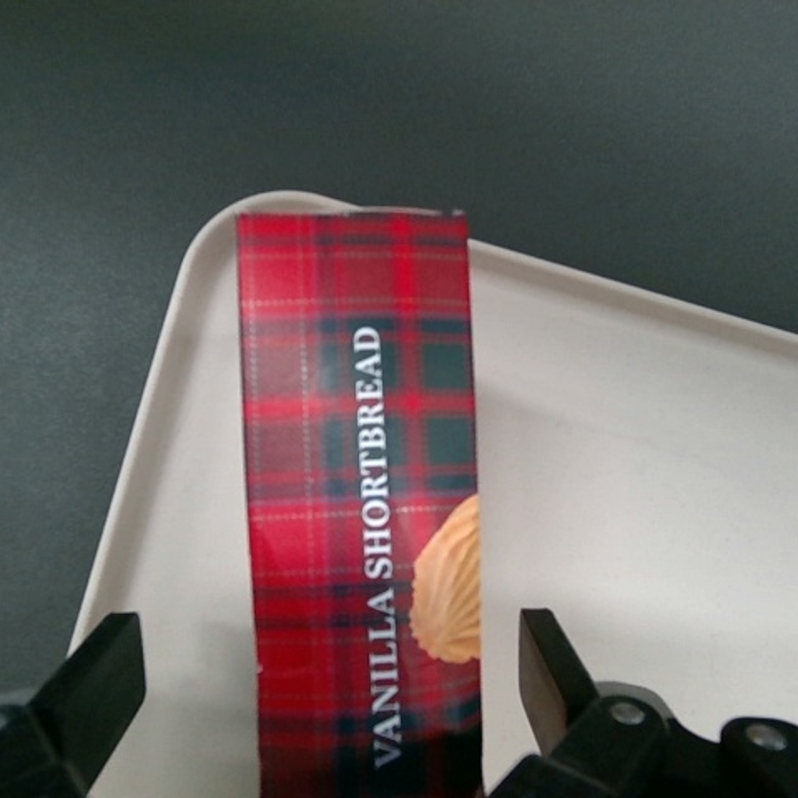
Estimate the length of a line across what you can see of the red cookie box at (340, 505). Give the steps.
Actual span ≈ 3.8 cm
Endpoints: (248, 509), (459, 502)
Span in the image = √((459 - 248)² + (509 - 502)²) = 211 px
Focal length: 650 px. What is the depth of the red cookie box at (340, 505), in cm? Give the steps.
Distance = focal length × actual span / span in the image = 650 × 3.8 / 211 = 11.7 cm
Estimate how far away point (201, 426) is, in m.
0.20
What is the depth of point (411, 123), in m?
0.23
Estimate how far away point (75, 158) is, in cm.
20.7
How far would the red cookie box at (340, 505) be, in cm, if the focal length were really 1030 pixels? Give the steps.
Distance = focal length × actual span / span in the image = 1030 × 3.8 / 211 = 18.5 cm
